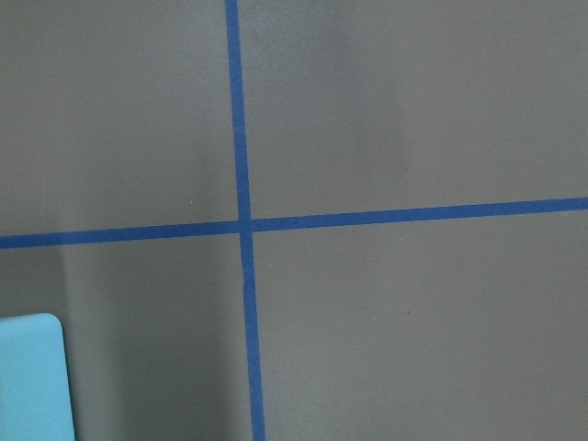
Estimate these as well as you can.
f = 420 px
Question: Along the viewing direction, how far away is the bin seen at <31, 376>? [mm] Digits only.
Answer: 281

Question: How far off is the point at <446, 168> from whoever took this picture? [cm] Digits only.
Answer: 34.4

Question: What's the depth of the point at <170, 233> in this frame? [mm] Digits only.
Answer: 338

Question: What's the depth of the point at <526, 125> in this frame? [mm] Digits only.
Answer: 346

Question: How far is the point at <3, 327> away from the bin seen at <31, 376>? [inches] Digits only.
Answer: 1.6

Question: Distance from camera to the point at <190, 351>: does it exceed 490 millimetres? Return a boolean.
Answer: false

